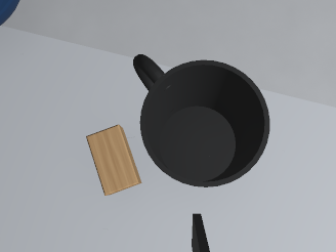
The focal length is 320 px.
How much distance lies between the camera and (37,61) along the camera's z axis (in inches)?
12.49

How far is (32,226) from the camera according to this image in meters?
0.29

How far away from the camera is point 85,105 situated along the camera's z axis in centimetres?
30.7

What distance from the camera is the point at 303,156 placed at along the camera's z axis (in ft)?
0.95

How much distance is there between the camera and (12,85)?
314 mm

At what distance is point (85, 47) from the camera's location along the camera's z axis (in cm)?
31.7

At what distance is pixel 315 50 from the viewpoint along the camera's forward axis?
0.30 metres

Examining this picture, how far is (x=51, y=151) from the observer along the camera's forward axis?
0.987ft
